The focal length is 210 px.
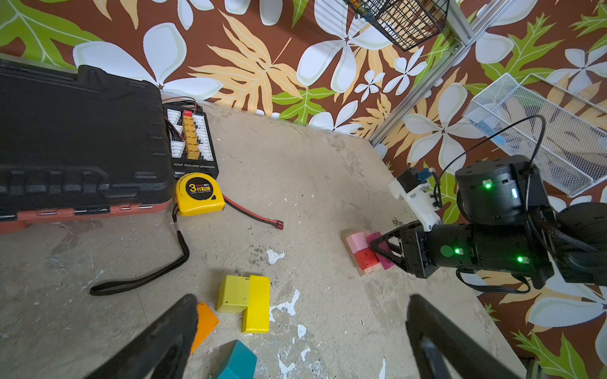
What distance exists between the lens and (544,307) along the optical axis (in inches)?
20.43

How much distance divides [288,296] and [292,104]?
0.46 metres

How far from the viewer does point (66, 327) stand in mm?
181

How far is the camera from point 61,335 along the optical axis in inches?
6.96

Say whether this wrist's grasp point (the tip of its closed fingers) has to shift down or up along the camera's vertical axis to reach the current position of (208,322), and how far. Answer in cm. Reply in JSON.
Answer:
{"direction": "down", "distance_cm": 8.1}

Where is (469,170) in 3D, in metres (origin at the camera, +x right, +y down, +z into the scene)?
(0.204, -0.019, 0.260)

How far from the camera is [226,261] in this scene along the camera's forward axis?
28.1cm

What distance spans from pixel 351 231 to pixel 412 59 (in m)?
0.53

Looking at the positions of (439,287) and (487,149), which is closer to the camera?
(439,287)

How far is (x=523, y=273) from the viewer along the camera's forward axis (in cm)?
23.8

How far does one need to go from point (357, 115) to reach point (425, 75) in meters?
0.25

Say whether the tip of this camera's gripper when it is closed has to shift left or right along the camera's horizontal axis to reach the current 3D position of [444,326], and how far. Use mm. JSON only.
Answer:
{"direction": "right", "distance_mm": 50}

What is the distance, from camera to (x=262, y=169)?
0.42 metres

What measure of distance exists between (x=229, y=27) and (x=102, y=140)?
0.29 metres

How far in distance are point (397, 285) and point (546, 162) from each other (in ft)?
1.32

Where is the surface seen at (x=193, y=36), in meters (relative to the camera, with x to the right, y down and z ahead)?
(-0.196, -0.253, 0.382)

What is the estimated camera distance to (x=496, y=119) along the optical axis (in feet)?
1.58

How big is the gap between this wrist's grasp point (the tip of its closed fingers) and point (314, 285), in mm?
251

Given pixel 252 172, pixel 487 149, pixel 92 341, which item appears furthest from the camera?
pixel 487 149

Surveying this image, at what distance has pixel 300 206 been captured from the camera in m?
0.41

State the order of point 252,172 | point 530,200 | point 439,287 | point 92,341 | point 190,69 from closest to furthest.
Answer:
point 92,341 < point 530,200 < point 252,172 < point 190,69 < point 439,287

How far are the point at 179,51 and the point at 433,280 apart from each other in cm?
70.2

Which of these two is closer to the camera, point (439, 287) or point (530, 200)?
point (530, 200)

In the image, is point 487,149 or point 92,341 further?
point 487,149

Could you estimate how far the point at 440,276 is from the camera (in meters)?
0.53

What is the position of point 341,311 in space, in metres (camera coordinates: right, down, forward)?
(0.060, 0.179, 0.326)

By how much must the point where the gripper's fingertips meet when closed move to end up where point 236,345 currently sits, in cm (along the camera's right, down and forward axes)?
(-7.0, 10.8, 13.4)
